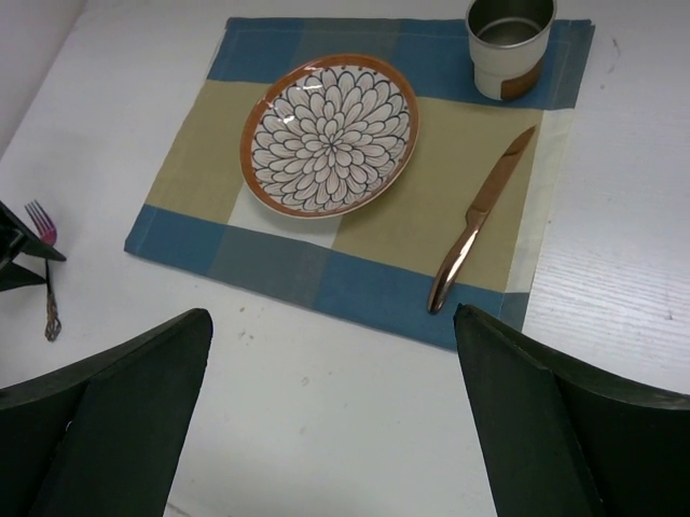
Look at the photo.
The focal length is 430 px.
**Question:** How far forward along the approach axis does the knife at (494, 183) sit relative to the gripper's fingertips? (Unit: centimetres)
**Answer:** around 24.6 centimetres

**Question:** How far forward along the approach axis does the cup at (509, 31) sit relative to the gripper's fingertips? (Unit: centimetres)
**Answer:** around 36.9 centimetres

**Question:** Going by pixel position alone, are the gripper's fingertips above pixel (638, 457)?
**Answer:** yes

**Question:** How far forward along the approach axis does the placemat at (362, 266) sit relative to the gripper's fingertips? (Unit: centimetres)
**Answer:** around 19.4 centimetres

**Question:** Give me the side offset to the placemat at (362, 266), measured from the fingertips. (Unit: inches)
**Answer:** right 0.9 inches

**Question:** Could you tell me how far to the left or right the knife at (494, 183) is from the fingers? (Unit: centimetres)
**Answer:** right 15.1 centimetres

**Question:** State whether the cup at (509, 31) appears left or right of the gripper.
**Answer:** right

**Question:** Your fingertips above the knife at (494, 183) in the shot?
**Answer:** no

